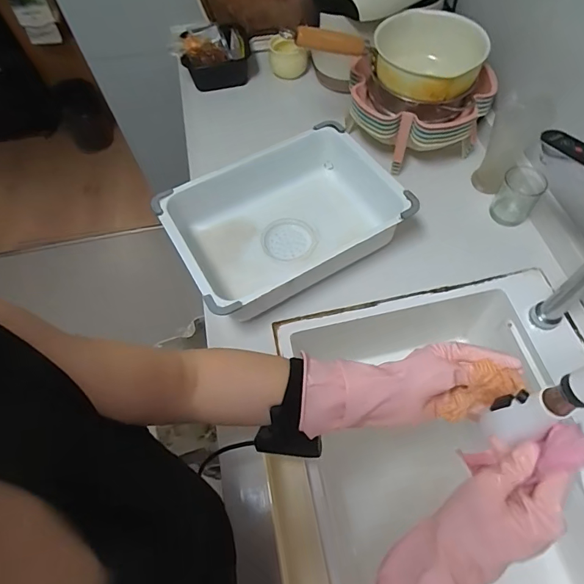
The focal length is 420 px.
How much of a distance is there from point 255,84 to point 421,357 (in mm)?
775

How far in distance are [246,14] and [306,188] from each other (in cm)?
48.6

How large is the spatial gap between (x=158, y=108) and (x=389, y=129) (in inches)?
31.84

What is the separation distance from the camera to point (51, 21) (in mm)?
1506

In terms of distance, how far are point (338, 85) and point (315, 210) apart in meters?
0.322

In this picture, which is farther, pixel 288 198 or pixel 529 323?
pixel 288 198

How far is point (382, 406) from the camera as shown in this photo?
0.427 metres

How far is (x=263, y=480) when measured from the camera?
561mm

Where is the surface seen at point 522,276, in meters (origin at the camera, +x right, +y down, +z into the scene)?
(0.378, -0.025, 0.675)

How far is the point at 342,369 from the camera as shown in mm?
427

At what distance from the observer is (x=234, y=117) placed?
1000mm

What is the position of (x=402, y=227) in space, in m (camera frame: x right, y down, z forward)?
(0.206, -0.121, 0.772)

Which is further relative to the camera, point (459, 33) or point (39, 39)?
point (39, 39)

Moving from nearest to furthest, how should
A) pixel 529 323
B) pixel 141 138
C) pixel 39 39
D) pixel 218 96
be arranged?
pixel 529 323 → pixel 218 96 → pixel 141 138 → pixel 39 39

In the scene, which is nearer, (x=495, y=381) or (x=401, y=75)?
(x=495, y=381)

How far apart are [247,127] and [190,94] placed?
0.496 feet

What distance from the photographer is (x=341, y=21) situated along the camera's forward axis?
0.756 m

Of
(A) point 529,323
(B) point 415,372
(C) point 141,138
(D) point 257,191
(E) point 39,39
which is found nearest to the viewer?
(B) point 415,372

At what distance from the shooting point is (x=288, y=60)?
0.930 metres

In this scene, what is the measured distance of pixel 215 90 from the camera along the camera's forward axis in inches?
36.74

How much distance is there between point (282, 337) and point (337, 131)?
372mm

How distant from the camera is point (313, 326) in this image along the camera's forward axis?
0.666 meters

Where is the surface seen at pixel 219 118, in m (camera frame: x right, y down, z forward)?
(-0.174, -0.422, 1.005)
